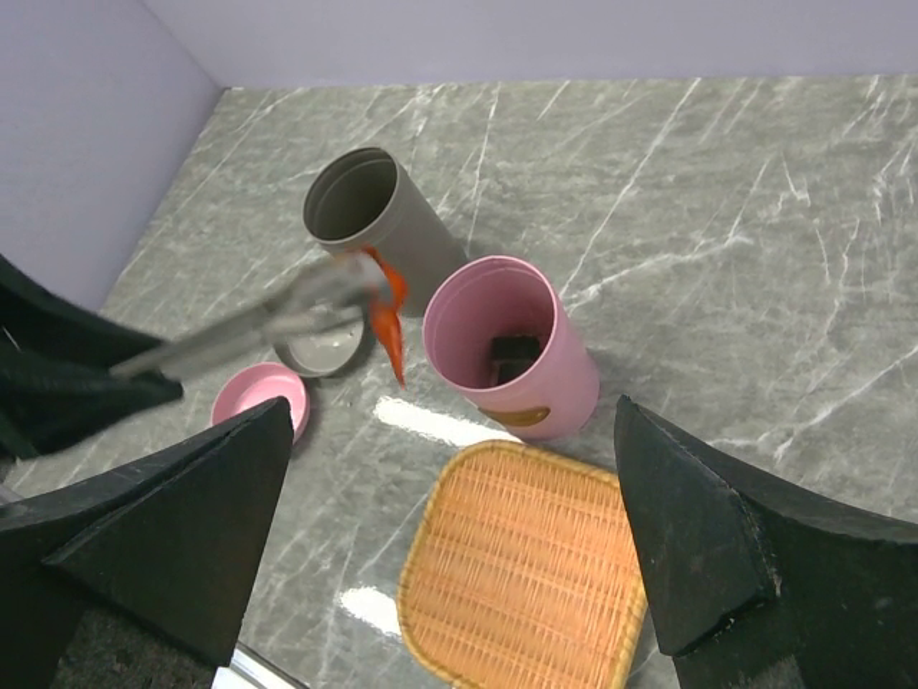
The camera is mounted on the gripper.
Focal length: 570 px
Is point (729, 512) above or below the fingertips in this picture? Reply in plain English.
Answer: Point (729, 512) appears below the fingertips in the picture.
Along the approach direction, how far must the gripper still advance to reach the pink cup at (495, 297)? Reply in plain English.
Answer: The forward distance from the fingertips along the gripper's pointing direction to the pink cup at (495, 297) is 249 mm.
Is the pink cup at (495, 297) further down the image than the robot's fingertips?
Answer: No.
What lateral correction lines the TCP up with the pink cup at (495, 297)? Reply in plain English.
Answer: The left-right offset of the pink cup at (495, 297) with respect to the end effector is 25 mm to the right.
